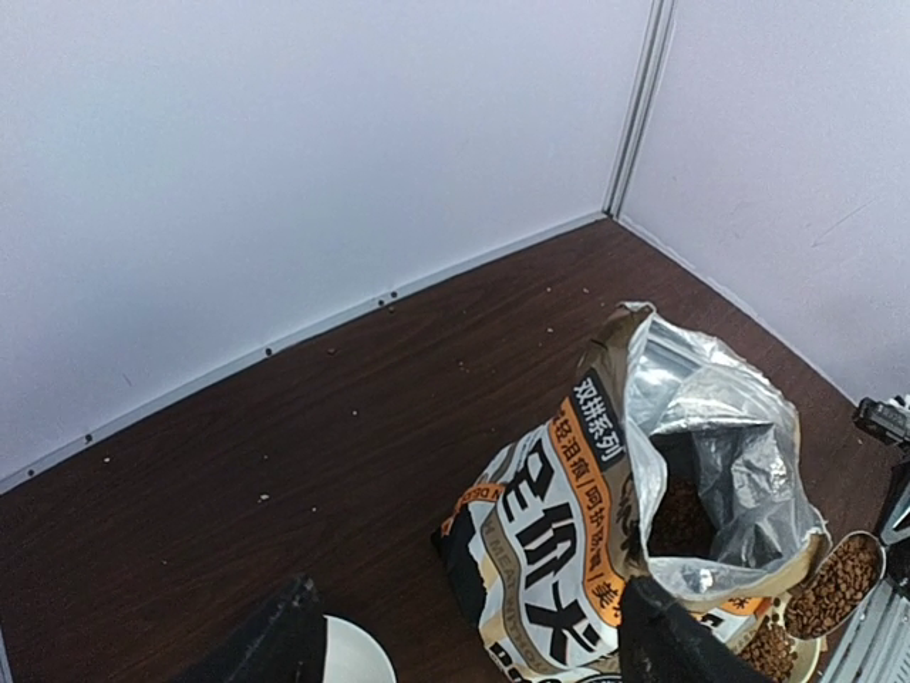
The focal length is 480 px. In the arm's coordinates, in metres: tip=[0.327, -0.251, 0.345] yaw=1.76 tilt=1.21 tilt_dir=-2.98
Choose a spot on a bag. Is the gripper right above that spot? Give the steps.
Bag: at (542, 544)
Where the gripper would land: below the image
Gap right in the image ≈ 0.042 m
Gap up in the image ≈ 0.062 m
Image right, in the arm's axes = (cos(yaw), sin(yaw)) = (cos(1.76), sin(1.76)) = (-0.188, 0.982)
Image up, in the arm's axes = (-sin(yaw), cos(yaw)) = (-0.982, -0.188)
Move = gap right · image right + gap up · image up = 0.042 · (-0.188, 0.982) + 0.062 · (-0.982, -0.188) = (-0.069, 0.030) m
Target = tip + move = (0.327, -0.251) + (-0.069, 0.030) = (0.258, -0.221) m
Distance to move = √((-0.069)² + 0.030²) = 0.075 m
Lined up (within 0.02 m)? 0.075 ≥ 0.02, so no
